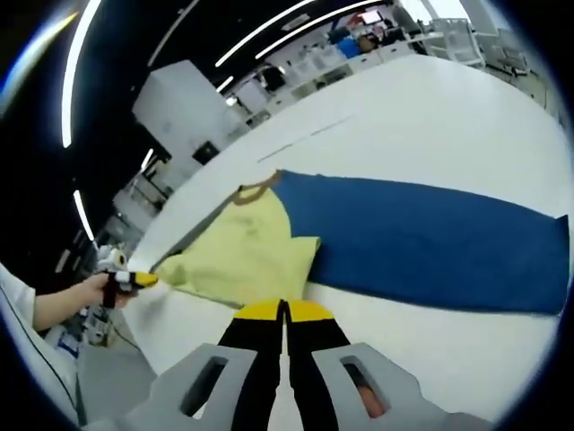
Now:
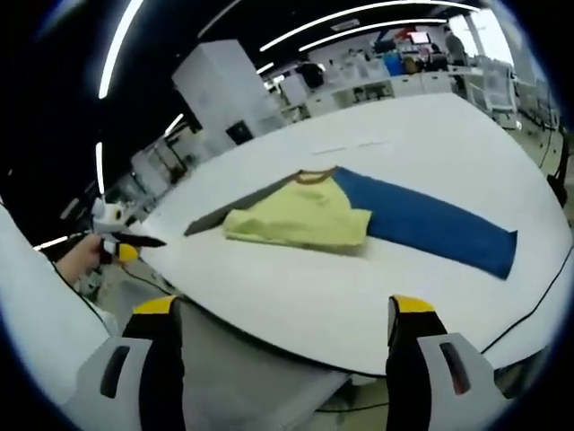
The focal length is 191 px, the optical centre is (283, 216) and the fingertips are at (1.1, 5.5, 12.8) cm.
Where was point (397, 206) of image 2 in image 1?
[363, 217]
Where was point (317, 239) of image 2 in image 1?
[239, 294]
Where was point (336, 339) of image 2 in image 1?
out of view
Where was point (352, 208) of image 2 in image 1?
[293, 236]
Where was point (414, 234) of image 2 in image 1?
[391, 267]
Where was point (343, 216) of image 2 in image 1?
[275, 252]
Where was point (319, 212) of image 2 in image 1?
[248, 247]
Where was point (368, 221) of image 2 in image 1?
[312, 256]
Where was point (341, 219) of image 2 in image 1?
[272, 257]
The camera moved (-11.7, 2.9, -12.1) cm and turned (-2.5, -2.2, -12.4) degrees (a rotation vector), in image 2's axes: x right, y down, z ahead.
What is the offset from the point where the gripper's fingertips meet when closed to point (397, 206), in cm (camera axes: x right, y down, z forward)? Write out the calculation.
Same point in image 1: (363, 217)
Lens distortion: too large to triangulate
Estimated depth ≈ 29.5 cm
Right of the camera ≈ 20.2 cm
Down from the camera ≈ -1.6 cm
Offset = (right, down, depth) − fingertips = (20.2, -1.6, 29.5) − (1.1, 5.5, 12.8) = (19.1, -7.1, 16.7) cm
Between the fingers? no
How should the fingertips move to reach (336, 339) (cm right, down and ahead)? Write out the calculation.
Same point in image 1: out of view, so can't triangulate
Estimated depth ≈ 19.3 cm
Right of the camera ≈ 6.5 cm
Down from the camera ≈ 15.3 cm
Offset = (right, down, depth) − fingertips = (6.5, 15.3, 19.3) − (1.1, 5.5, 12.8) = (5.4, 9.8, 6.5) cm
Between the fingers? no
